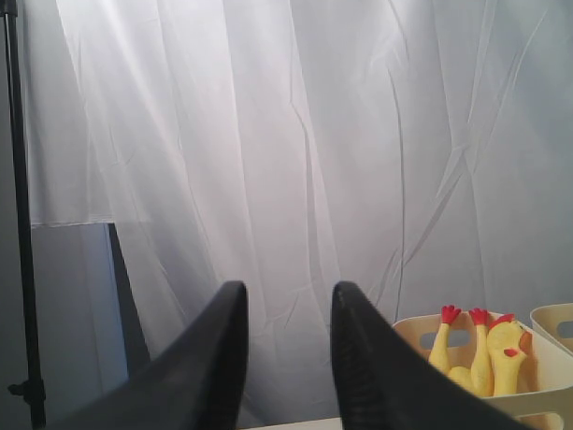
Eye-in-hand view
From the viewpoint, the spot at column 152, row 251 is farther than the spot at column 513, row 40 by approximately 0.186 meters.
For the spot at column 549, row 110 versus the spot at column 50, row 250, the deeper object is the spot at column 50, row 250.
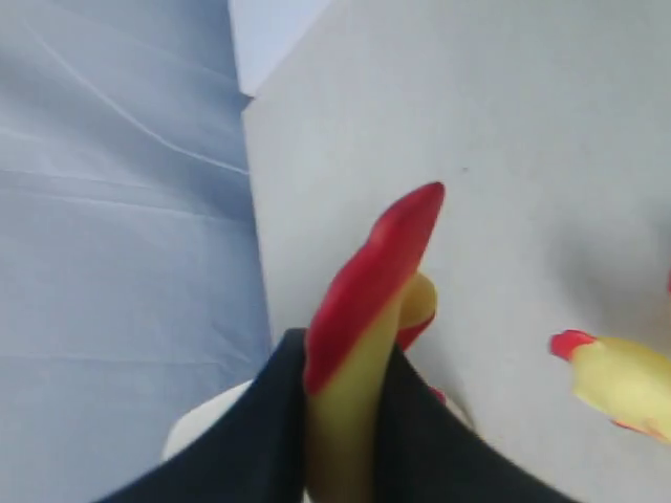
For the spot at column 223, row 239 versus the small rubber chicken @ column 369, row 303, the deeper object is the spot at column 223, row 239.
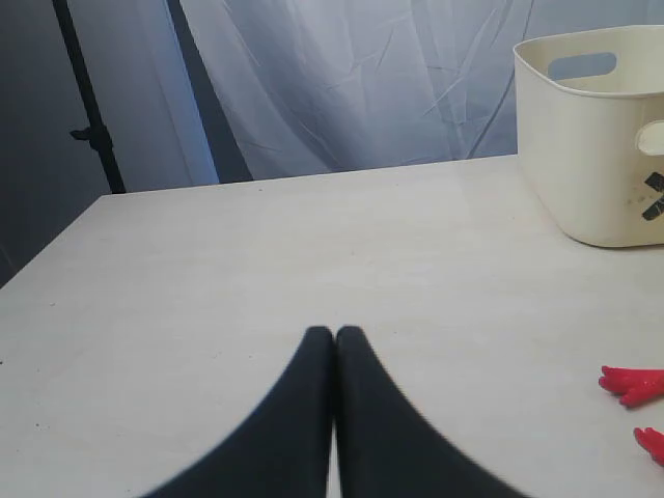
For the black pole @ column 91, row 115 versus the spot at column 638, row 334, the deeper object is the black pole @ column 91, row 115.
